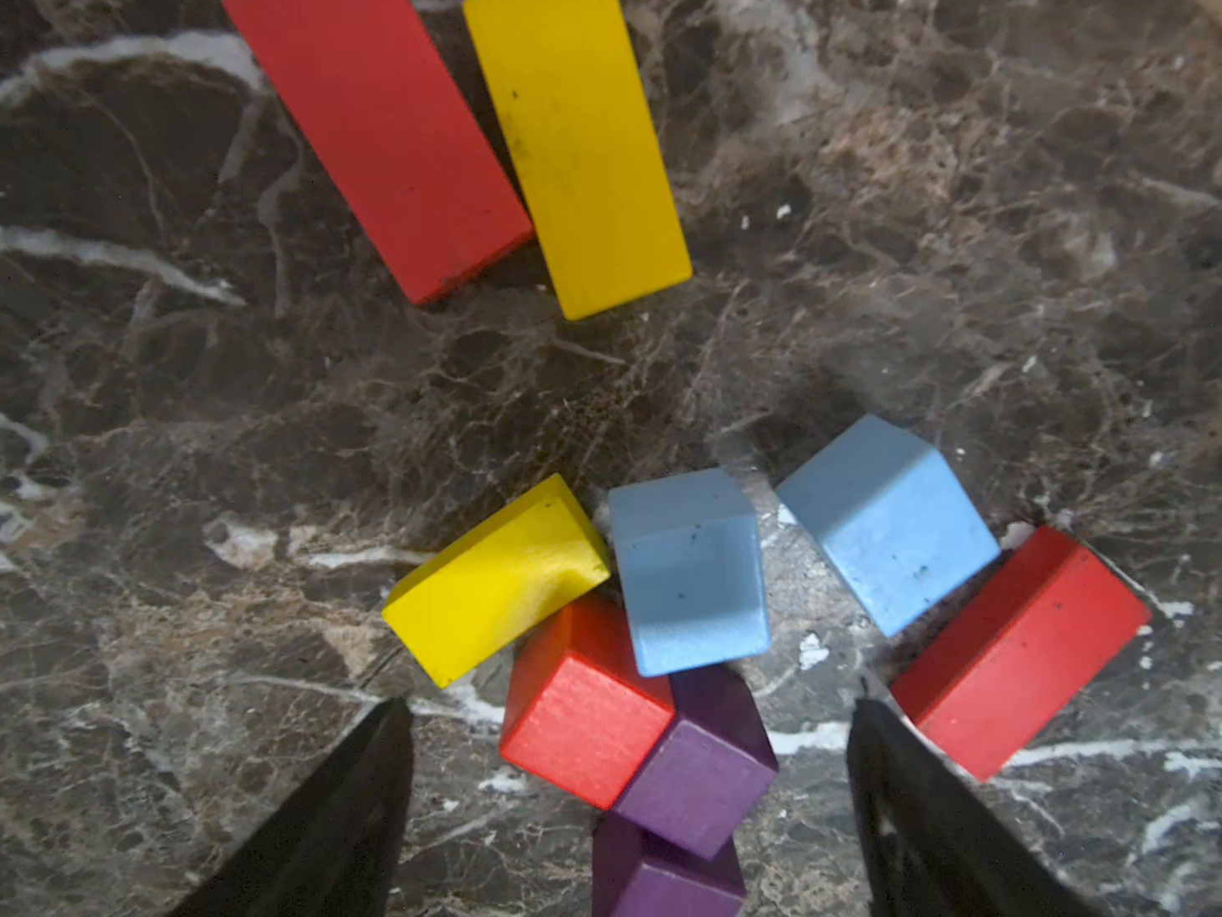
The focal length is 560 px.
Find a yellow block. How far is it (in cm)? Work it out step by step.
Location: (548, 29)
Edge pixels: (512, 158), (649, 115)
Size in the image = sqrt((649 - 512)^2 + (158 - 115)^2) = 144 px
Actual size ≈ 2.8 cm
Depth = focal length * actual size / size in the image = 560 * 2.8 / 144 = 10.9 cm
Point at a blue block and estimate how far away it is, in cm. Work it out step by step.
Location: (876, 498)
Edge pixels: (830, 563), (951, 470)
Size in the image = sqrt((951 - 830)^2 + (563 - 470)^2) = 153 px
Actual size ≈ 3.0 cm
Depth = focal length * actual size / size in the image = 560 * 3.0 / 153 = 11.0 cm
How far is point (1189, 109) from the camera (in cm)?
13.1
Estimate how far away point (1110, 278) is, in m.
0.138
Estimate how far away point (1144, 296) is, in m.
0.140
